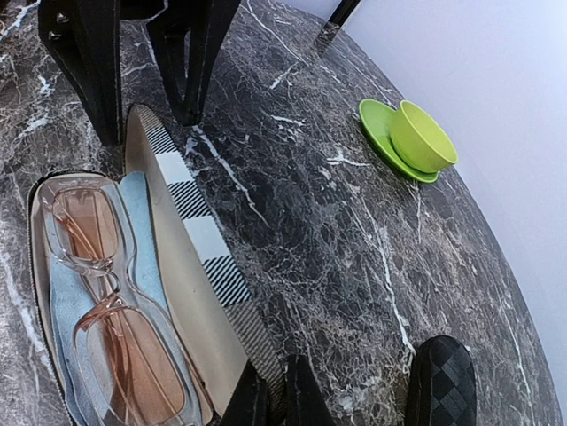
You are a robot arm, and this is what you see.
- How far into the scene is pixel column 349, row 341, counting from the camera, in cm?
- approx. 20.0 centimeters
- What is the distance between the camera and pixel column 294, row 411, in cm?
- approx. 6.3 centimeters
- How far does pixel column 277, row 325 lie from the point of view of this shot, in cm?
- approx. 18.2 centimeters
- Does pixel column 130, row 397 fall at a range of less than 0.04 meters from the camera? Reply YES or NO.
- NO
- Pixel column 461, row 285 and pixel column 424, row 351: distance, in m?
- approx. 0.148 meters
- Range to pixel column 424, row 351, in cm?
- approx. 20.7 centimeters
